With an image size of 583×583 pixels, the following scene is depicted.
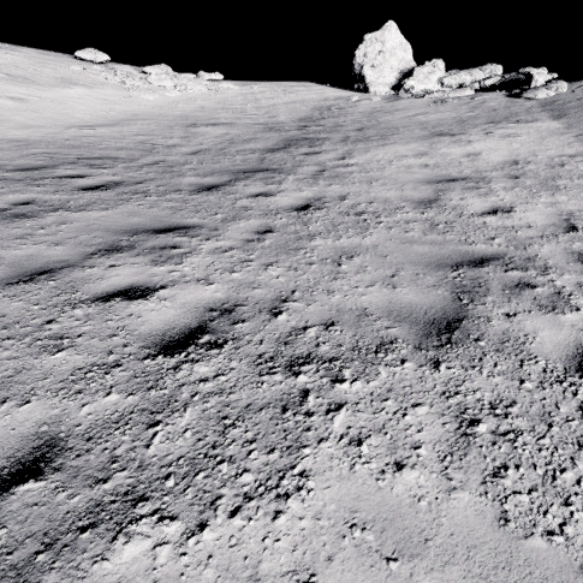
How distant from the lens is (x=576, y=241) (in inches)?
206

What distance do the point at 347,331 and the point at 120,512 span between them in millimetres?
2077

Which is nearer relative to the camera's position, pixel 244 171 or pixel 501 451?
pixel 501 451

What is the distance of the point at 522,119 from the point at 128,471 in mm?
14925

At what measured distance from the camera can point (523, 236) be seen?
5413 millimetres

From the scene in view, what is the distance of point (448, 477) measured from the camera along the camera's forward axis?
1978mm

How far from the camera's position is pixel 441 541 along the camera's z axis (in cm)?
169

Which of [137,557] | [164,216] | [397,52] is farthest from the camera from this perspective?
[397,52]

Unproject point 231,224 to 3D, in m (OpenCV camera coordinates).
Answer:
(-0.89, -0.98, 5.84)

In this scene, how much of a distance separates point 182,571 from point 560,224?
6.66m

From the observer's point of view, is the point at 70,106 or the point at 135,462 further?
the point at 70,106

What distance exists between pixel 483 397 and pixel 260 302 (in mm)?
2091

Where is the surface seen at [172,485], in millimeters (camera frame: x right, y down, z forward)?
(-618, 1009, 1946)

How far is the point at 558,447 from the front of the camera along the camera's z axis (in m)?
2.15

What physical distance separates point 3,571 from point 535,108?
686 inches

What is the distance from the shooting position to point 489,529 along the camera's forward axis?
174 cm

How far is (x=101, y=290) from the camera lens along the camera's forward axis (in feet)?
12.7

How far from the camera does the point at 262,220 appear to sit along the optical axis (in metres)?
6.04

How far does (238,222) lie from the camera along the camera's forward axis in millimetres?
5902

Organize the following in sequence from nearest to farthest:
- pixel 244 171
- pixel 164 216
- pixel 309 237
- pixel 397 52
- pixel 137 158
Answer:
pixel 309 237 < pixel 164 216 < pixel 244 171 < pixel 137 158 < pixel 397 52

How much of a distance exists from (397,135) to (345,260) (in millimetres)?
9165

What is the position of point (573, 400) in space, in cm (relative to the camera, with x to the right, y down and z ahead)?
(191, 74, 249)

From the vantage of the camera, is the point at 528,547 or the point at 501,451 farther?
the point at 501,451
